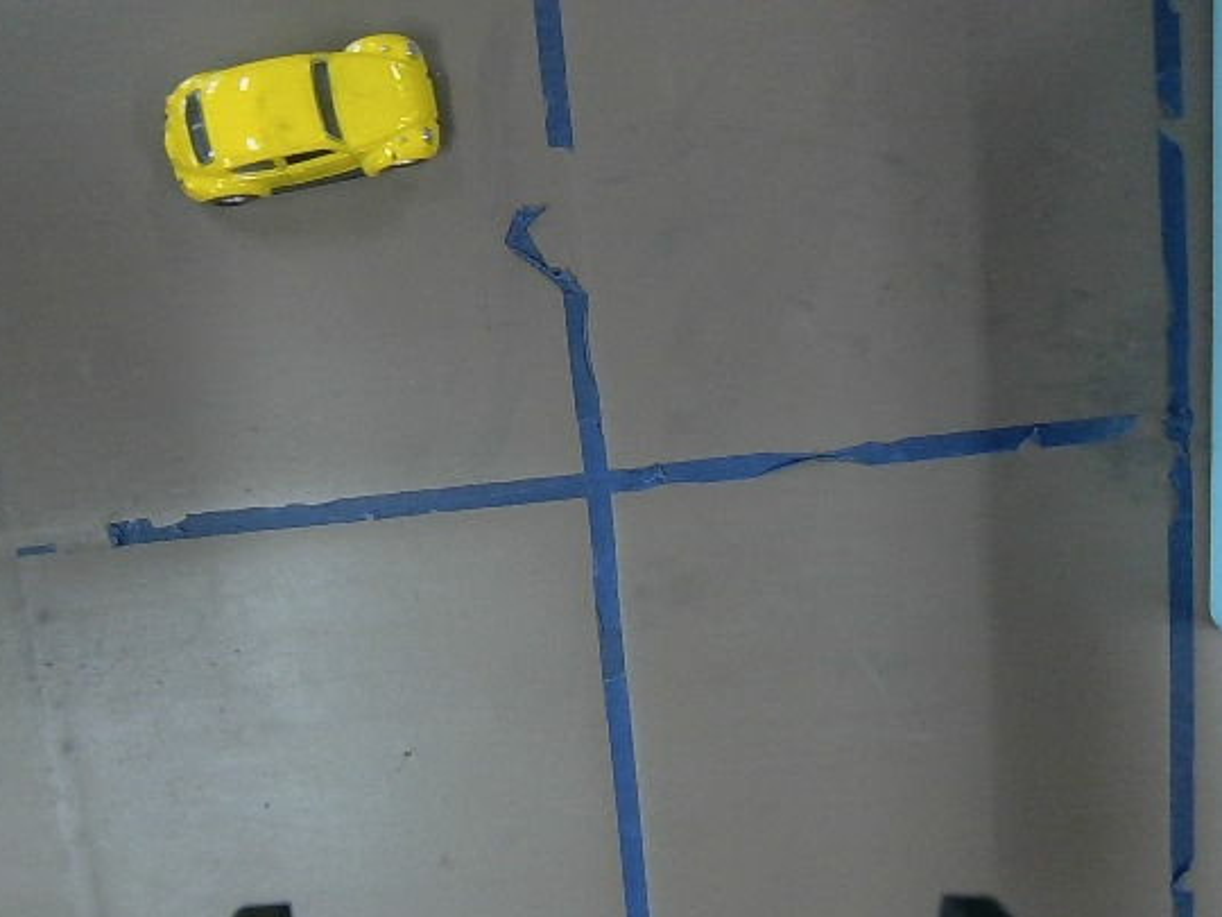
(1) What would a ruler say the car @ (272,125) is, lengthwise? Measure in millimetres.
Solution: 105 mm
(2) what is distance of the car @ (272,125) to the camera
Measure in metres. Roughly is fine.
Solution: 0.39 m
